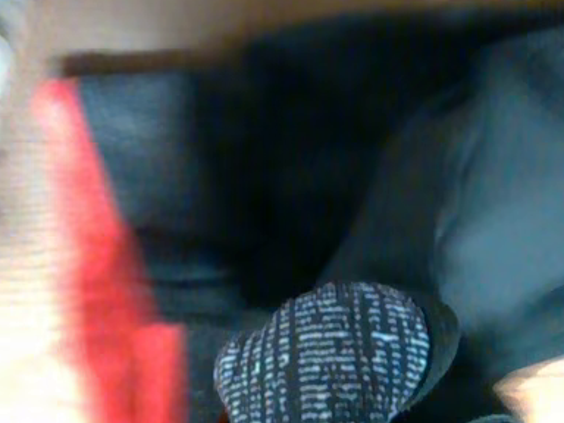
Input: Farther one, the surface at (x=209, y=2) or the surface at (x=257, y=222)?
Output: Farther: the surface at (x=257, y=222)
Input: how far away is the surface at (x=203, y=27) from the camera in this shot
Answer in meters. No need to be exact.
Output: 0.19 m, roughly.
Input: Estimate how far from the lens the surface at (x=398, y=96) is. Answer in meters. No need to be exact.
Output: 0.20 m, roughly.
Input: For the log: distance between the surface at (x=398, y=96) and the surface at (x=347, y=231)? Answer in meters. No need to be exact.
Output: 0.06 m or so.
Input: Give me the direct distance from the surface at (x=209, y=2) to the surface at (x=122, y=328). Answer in meters. No need to be exact.
Output: Approximately 0.16 m.
Input: Can you tell how far the surface at (x=122, y=328) is from the camera? Answer in meters. No need to be exact.
Output: I'd say 0.25 m.
